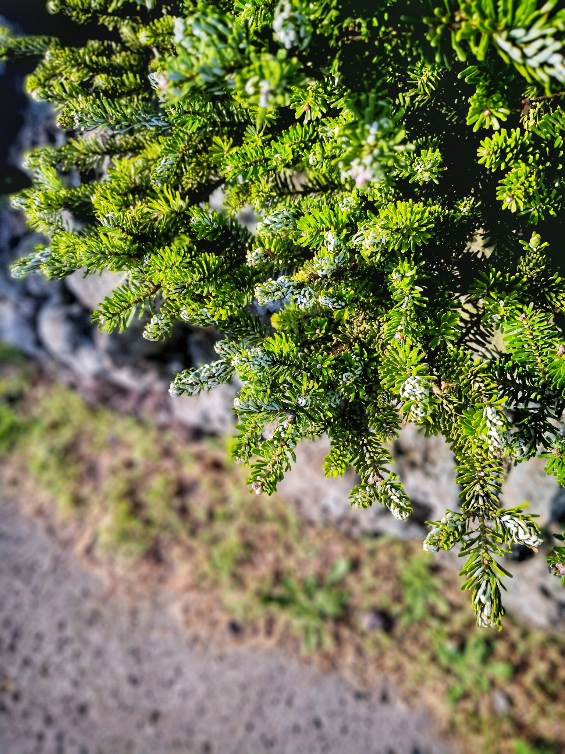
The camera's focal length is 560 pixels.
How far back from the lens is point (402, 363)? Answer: Approx. 50.3cm.
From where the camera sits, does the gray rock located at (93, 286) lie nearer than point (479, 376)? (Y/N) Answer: N.
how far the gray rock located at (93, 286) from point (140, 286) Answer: Approx. 62.2cm.
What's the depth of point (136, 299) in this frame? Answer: Approx. 54.1cm.
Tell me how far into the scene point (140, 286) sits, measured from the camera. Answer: Approx. 53.9cm.
